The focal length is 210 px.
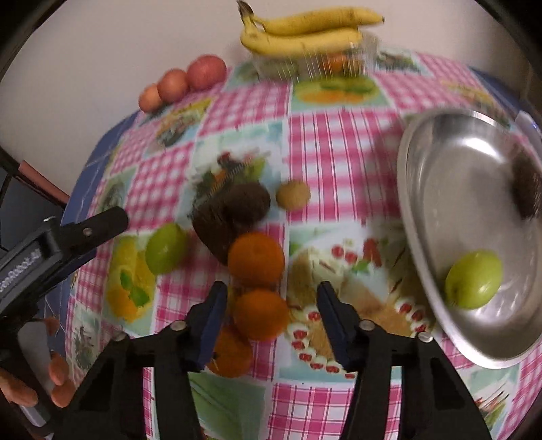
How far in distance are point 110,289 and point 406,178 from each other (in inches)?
13.31

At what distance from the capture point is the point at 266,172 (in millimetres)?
189

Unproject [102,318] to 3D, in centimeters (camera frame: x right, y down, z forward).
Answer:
(-23.0, 11.8, 19.7)

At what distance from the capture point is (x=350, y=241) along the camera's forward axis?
14.6cm

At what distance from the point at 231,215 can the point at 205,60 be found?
33.6 cm

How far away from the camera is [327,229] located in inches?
6.08

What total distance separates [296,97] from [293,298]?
227 mm

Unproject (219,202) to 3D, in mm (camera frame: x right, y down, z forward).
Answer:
(-41, -24, 164)

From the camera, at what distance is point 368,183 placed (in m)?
0.156

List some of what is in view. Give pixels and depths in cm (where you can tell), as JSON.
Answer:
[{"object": "orange", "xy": [260, 313], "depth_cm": 11.8}, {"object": "dark fruit", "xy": [526, 189]}, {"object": "steel bowl", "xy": [416, 216]}]

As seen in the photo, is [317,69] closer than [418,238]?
No

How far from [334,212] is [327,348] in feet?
0.334

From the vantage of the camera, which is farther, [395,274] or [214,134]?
[214,134]

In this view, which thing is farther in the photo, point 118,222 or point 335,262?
point 335,262

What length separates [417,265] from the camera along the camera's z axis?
0.315 feet

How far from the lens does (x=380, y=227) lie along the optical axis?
141mm

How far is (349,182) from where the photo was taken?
0.162 metres

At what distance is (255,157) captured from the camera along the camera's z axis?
0.199 m
